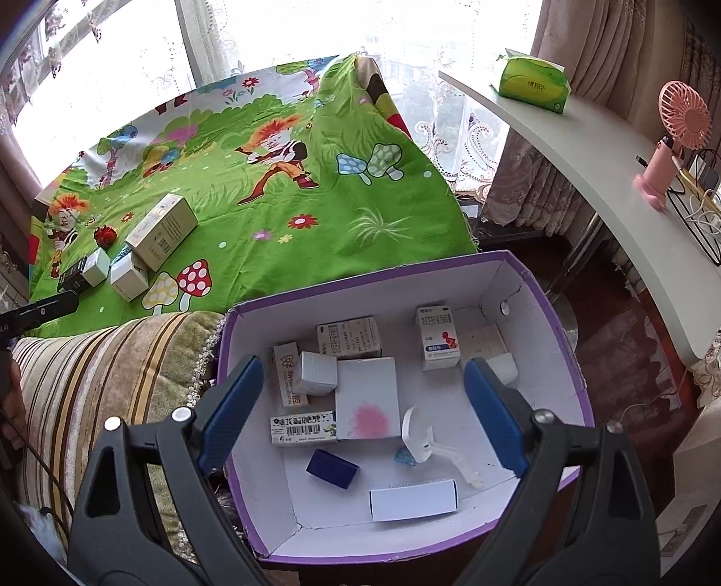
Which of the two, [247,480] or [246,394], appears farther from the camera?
[247,480]

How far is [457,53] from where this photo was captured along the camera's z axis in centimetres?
48.4

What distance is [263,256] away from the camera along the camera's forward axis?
0.29m

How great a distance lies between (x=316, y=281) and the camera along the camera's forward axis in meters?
0.27

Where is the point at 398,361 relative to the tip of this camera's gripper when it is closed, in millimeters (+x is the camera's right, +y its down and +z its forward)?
(39, 61, 192)

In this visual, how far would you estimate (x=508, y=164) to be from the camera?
782 mm

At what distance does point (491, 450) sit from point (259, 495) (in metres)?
0.25

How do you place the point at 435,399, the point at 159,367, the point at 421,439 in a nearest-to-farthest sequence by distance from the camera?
the point at 159,367
the point at 421,439
the point at 435,399

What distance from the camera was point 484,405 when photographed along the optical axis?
0.09 metres

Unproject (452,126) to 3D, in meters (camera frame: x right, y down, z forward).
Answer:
(0.261, -0.461, 0.712)

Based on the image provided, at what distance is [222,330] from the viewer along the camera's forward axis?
0.24 meters

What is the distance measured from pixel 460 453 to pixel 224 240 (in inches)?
14.92

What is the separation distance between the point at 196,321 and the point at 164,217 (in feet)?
0.54

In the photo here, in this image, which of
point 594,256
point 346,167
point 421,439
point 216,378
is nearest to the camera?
point 216,378

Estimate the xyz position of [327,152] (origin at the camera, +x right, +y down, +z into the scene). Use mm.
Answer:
(-52, -179, 358)

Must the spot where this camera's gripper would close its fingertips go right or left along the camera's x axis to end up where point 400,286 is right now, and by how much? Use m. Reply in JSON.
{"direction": "right", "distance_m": 0.035}

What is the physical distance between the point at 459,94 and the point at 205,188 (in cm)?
61.3

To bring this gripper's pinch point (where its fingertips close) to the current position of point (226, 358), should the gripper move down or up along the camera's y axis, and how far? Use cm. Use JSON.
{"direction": "down", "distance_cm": 3.5}

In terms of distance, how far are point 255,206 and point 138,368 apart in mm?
258

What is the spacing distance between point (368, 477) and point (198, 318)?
9.48 inches

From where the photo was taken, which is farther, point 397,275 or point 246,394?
point 397,275

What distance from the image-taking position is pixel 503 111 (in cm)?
32.2

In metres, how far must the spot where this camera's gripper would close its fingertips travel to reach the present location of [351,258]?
0.17

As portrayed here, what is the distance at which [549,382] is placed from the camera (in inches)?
8.87

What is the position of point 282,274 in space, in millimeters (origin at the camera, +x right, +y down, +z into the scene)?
(-83, -6, 272)

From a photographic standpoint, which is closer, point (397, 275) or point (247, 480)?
point (247, 480)

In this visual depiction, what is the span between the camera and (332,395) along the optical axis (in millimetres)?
291
